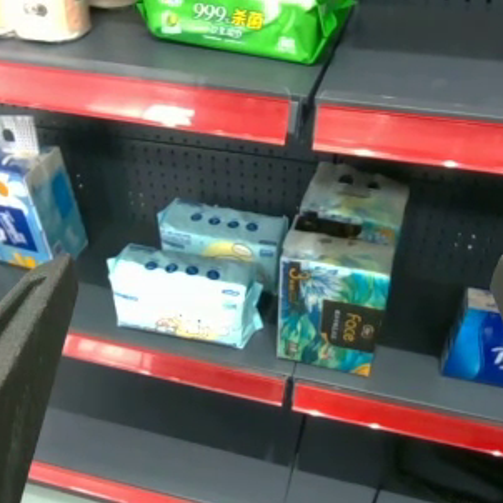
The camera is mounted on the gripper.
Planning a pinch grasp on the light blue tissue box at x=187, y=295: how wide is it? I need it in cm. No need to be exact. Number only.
11
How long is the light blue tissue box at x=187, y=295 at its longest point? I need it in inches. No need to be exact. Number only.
8
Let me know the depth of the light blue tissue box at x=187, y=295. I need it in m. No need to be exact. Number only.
0.73
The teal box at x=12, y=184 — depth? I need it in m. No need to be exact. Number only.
0.77
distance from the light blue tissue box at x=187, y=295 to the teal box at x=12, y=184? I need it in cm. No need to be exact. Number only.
30
